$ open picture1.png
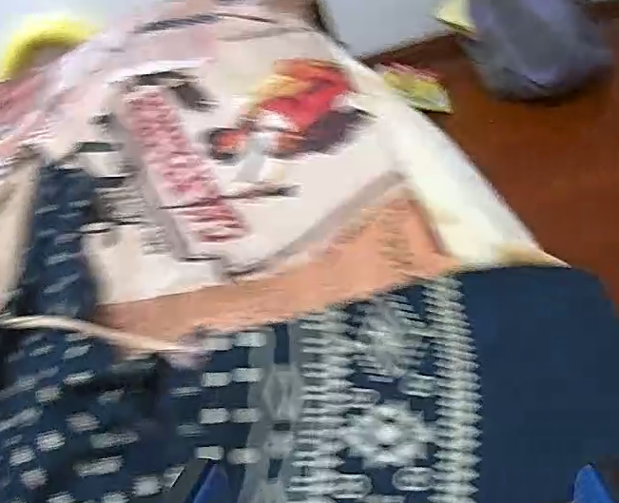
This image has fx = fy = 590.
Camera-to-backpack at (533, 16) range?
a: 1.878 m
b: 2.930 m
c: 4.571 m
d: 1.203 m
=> d
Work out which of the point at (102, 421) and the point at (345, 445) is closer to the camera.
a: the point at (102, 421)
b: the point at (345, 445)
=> b
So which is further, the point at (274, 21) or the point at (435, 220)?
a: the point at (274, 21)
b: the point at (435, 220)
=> a
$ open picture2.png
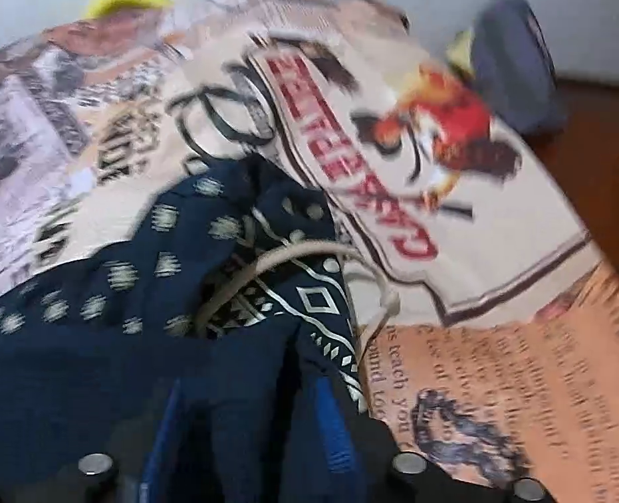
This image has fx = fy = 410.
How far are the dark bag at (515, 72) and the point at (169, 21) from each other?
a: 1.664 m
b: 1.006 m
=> b
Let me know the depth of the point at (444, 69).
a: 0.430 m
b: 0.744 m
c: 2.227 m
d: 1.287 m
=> a
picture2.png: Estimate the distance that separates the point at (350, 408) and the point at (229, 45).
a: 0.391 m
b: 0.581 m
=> a
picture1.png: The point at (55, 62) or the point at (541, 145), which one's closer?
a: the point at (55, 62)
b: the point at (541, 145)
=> a
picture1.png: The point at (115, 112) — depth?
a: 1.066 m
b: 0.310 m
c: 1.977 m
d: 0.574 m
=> d
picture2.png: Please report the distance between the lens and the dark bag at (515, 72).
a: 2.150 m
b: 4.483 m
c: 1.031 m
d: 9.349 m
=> c
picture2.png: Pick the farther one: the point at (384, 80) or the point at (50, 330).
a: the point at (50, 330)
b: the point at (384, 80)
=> b
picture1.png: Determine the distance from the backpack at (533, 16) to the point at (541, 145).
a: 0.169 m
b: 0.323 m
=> b
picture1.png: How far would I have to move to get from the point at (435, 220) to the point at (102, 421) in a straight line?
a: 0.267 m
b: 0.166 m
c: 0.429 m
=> a
